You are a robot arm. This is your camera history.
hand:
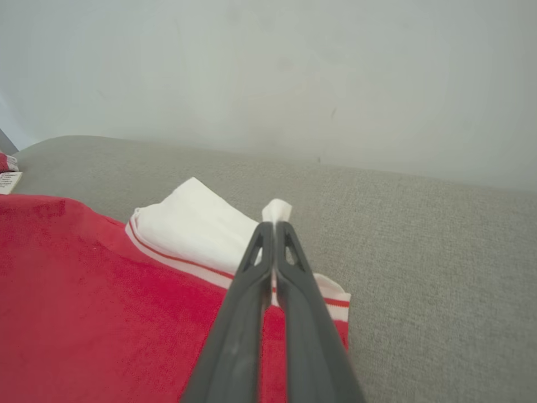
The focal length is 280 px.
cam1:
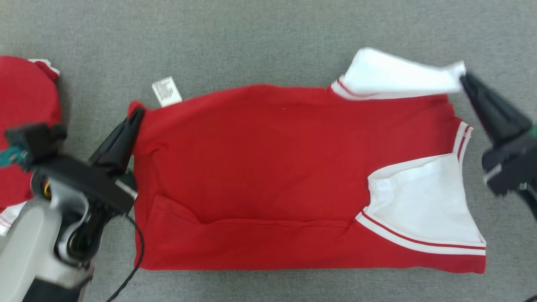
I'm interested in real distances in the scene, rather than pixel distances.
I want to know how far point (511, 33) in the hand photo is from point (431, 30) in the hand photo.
approximately 8.2 centimetres

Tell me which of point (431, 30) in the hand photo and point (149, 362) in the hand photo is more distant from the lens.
point (431, 30) in the hand photo

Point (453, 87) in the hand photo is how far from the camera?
approximately 32.2 centimetres

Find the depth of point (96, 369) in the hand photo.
approximately 13.7 centimetres

